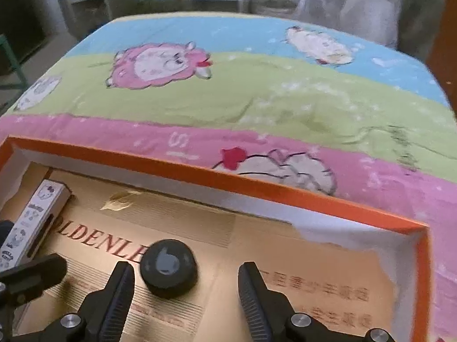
With respect to the pastel cartoon cloth at column 287, row 102, the black round cap at column 167, row 265 is positioned to the left in the frame.
the black round cap at column 167, row 265 is the destination; in depth from the camera, the pastel cartoon cloth at column 287, row 102 goes closer
In this shot, the vertical image direction of the pastel cartoon cloth at column 287, row 102 with respect to the black round cap at column 167, row 265 is up.
